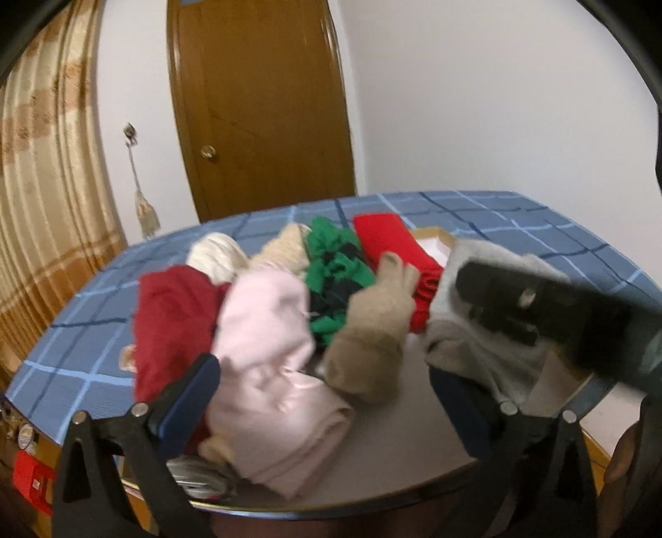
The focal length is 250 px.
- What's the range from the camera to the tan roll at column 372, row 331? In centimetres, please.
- 13.2 cm
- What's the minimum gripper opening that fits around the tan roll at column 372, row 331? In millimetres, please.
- 37 mm
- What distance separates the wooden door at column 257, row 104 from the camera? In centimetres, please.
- 101.0 cm
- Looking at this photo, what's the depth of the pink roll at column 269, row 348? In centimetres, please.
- 12.9 cm
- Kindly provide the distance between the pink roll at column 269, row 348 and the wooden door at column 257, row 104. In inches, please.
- 52.0 in
